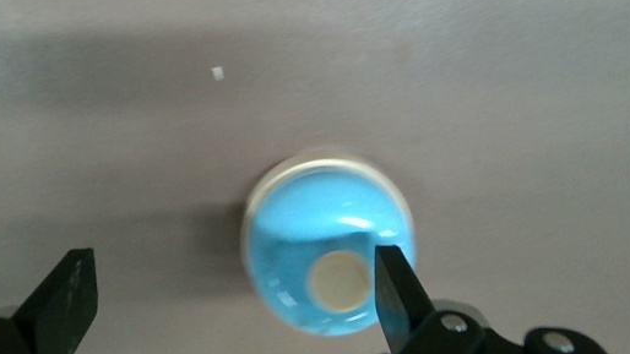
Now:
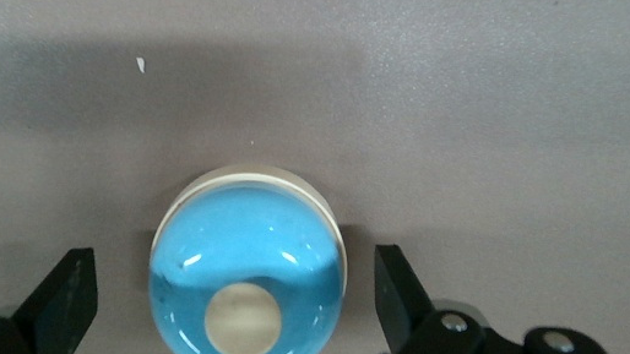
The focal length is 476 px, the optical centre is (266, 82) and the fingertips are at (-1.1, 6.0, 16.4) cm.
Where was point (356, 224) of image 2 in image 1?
[416, 194]
